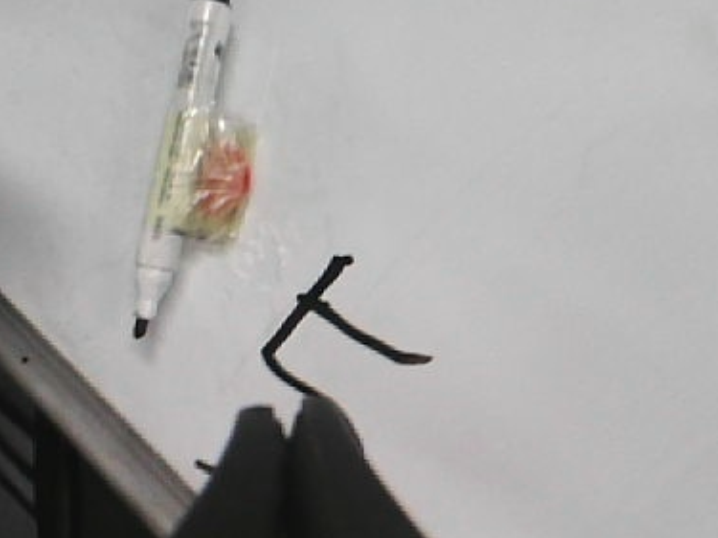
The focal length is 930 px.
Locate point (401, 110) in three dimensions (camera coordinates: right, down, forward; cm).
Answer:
(1.5, -5.5, 32.2)

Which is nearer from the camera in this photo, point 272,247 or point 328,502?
point 328,502

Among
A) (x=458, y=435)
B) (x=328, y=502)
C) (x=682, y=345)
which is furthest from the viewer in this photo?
(x=458, y=435)

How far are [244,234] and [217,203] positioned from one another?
16 millimetres

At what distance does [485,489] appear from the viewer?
11.48 inches

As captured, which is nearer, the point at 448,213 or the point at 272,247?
the point at 448,213

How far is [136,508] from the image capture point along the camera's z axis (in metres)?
0.33

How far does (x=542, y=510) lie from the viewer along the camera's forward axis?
284 mm

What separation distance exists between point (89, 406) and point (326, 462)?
0.27 metres

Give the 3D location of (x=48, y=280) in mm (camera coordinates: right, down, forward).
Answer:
(-124, 5, 368)

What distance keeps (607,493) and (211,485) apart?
21.0 centimetres

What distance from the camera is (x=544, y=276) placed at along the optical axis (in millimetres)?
294

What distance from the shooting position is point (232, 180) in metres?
0.33

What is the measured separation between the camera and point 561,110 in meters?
0.30

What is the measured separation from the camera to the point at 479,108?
0.31 m

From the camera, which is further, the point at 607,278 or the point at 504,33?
the point at 504,33

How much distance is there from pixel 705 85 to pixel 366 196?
0.363 feet

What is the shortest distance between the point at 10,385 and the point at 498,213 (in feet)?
0.67

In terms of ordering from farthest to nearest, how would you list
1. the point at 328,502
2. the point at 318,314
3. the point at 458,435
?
1. the point at 318,314
2. the point at 458,435
3. the point at 328,502

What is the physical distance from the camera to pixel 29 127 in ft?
1.26

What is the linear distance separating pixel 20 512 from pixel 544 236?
1.396ft

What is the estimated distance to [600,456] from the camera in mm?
281

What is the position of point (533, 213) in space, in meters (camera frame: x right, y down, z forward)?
(0.055, -0.018, 0.299)
